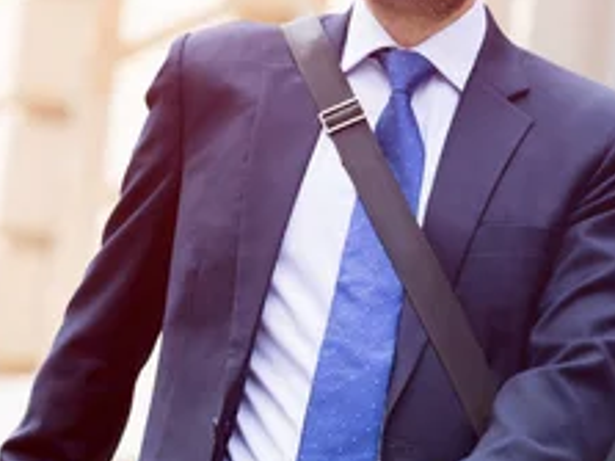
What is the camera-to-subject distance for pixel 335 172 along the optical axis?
472cm

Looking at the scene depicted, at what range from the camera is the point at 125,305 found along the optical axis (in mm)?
4970

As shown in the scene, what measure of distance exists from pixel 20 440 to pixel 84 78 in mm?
8430

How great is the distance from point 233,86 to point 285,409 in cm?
44

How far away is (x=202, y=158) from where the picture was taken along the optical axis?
4.85 meters

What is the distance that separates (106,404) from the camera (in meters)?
4.95

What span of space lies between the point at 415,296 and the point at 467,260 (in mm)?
100

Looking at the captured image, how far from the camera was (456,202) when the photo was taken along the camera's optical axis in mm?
4600

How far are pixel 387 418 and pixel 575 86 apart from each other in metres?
0.49

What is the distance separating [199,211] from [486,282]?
1.27 ft

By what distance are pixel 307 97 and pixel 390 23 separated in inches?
4.8

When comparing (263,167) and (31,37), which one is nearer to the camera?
(263,167)

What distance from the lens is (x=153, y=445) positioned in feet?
15.4

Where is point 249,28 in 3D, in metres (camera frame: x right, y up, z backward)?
(-0.07, 0.23, -4.92)

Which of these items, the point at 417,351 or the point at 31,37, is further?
the point at 31,37

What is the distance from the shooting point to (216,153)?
4821 mm

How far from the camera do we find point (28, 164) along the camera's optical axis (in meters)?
13.1

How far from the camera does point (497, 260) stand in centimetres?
456

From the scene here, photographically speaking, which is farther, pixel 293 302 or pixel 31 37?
pixel 31 37

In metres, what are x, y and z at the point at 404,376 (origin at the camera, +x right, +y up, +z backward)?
(0.10, -0.15, -4.52)

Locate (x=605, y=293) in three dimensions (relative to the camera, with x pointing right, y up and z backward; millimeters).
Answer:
(307, -65, -4484)
